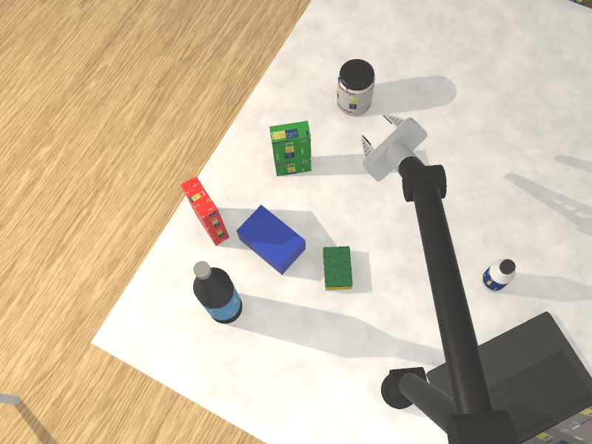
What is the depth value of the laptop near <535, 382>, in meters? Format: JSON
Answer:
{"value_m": 1.24}
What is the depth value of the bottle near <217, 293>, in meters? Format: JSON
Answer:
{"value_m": 1.13}
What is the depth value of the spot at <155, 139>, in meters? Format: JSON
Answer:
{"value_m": 2.28}
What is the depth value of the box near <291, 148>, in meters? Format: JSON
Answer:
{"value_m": 1.33}
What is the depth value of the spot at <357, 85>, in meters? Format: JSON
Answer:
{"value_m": 1.38}
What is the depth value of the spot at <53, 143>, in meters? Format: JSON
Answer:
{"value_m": 2.29}
